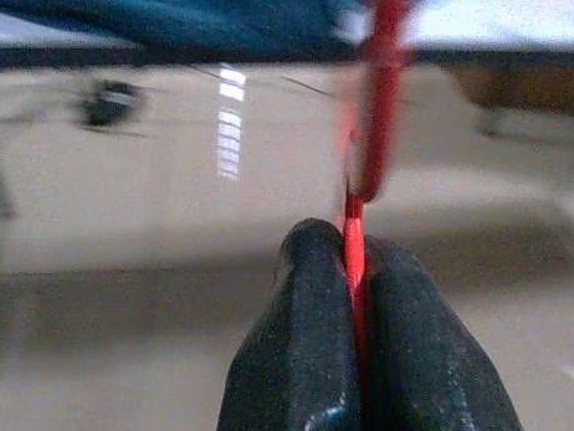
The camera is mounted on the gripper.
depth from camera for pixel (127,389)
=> about 83.9cm
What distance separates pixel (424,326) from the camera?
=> about 6.4cm
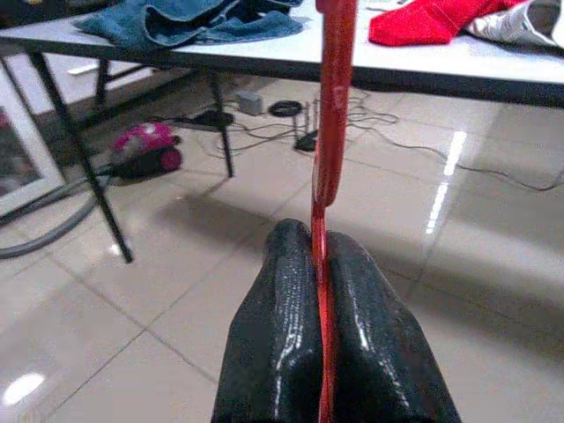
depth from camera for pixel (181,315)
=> about 98.5cm
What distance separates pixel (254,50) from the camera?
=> about 47.6cm
